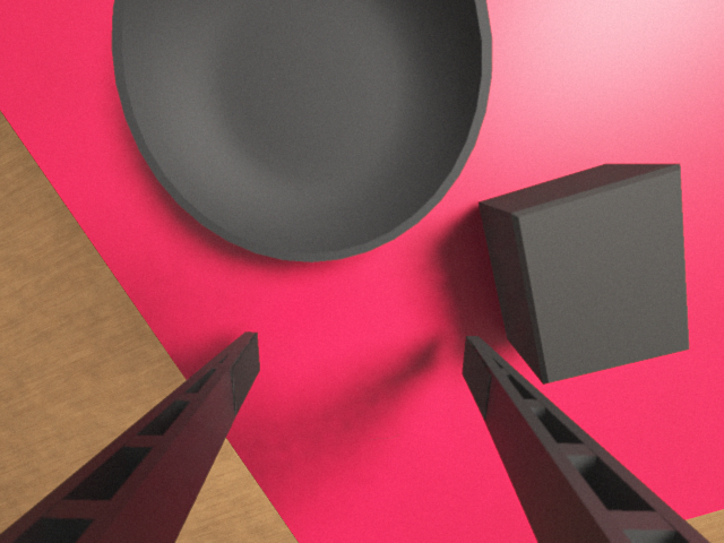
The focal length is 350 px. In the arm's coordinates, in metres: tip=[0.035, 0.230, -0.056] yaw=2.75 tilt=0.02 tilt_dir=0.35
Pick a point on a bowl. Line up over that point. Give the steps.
Bowl: at (304, 113)
Where the gripper would land: (362, 331)
Gap right in the picture: about -0.021 m
Gap up in the picture: about 0.082 m
Picture right, in the arm's axes = (cos(yaw), sin(yaw)) = (cos(2.75), sin(2.75)) = (-0.924, 0.382)
Picture up, in the arm's axes = (-sin(yaw), cos(yaw)) = (-0.382, -0.924)
Move = gap right * picture right + gap up * picture up = -0.021 * (-0.924, 0.382) + 0.082 * (-0.382, -0.924) = (-0.012, -0.084) m
New position = tip + move = (0.035, 0.230) + (-0.012, -0.084) = (0.023, 0.146) m
Distance to move = sqrt((-0.012)^2 + (-0.084)^2) = 0.085 m
Lined up to begin with (within 0.02 m)? 0.085 >= 0.02, so no
